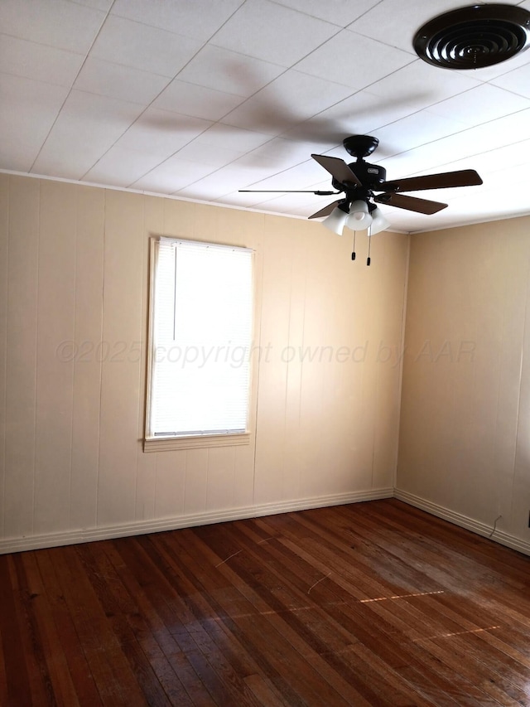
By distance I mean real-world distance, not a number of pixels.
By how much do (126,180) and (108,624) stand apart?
288cm

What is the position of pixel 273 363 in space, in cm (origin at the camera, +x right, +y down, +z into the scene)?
(8, 9, 489)

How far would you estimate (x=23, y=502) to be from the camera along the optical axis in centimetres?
397

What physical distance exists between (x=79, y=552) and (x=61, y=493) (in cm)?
45

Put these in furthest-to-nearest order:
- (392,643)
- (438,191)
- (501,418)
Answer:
(501,418)
(438,191)
(392,643)

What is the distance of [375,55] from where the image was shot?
1.99 metres

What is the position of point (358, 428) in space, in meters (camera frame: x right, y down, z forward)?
(0.91, 0.73, 5.39)

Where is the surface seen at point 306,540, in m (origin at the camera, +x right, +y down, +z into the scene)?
(0.33, 1.50, 4.41)

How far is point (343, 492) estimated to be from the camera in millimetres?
5359

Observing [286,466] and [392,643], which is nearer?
[392,643]

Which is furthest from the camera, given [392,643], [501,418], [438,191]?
[501,418]

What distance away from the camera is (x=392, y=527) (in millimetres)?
4793

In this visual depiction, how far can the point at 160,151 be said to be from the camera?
10.5ft

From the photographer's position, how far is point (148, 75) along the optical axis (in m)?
2.21

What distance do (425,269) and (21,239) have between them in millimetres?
3582

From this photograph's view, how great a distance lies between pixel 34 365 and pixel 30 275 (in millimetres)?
643

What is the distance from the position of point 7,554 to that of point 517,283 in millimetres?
4391

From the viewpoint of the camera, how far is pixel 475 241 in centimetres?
481

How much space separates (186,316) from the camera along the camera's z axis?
175 inches

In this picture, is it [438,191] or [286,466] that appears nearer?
[438,191]

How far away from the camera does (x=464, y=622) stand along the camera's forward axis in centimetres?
329

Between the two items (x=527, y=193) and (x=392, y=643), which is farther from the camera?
(x=527, y=193)

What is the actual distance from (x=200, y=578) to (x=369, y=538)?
5.08ft
